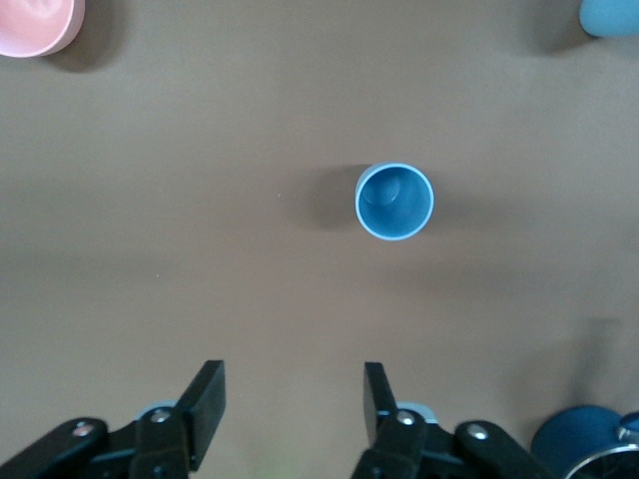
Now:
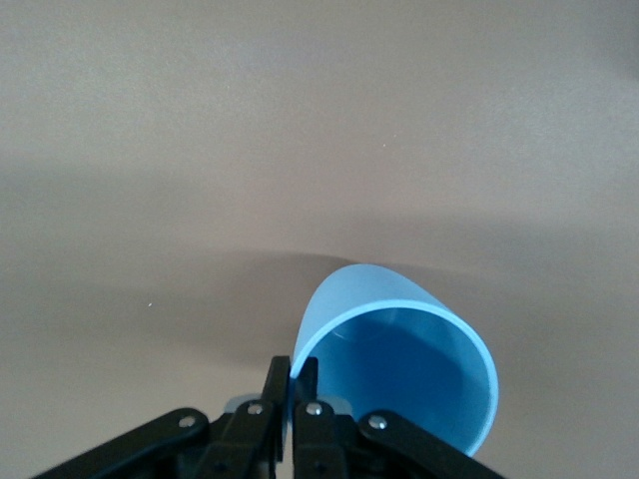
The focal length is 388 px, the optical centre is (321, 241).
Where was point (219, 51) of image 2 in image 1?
[310, 60]
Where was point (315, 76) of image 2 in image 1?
[358, 68]
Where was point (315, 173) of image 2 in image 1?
[361, 118]
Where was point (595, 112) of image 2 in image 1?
[500, 73]
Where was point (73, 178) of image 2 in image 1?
[239, 131]
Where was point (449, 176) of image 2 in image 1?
[429, 113]
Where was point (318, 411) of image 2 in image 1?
on the gripper
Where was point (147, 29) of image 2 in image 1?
[274, 53]
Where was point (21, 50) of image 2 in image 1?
[214, 69]
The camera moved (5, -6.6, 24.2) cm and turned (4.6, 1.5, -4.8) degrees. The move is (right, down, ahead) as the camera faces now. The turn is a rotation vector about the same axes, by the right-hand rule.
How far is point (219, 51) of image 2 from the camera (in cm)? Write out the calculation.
In image 1: (310, 60)
Lens distortion: small
Without the rotation = (310, 60) rotated by (-4.6, -1.5, 4.8) degrees = (314, 96)
Shift in x = 314 - 219 = 95 px
Pixels from centre = 314 - 321 = -7 px
Depth = (focal length * move right - pixels from centre * move ahead) / shift = (388 * 5 - (-7) * 24.2) / 95 = (1940 - (-169.4)) / 95 = 2109.4 / 95 = 22.2 cm
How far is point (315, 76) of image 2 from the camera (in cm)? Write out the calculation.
In image 1: (358, 68)
Lens distortion: small
Without the rotation = (358, 68) rotated by (-4.6, -1.5, 4.8) degrees = (359, 108)
Shift in x = 359 - 315 = 44 px
Pixels from centre = 359 - 321 = 38 px
Depth = (focal length * move right - pixels from centre * move ahead) / shift = (388 * 5 - 38 * 24.2) / 44 = (1940 - 919.6) / 44 = 1020.4 / 44 = 23.2 cm
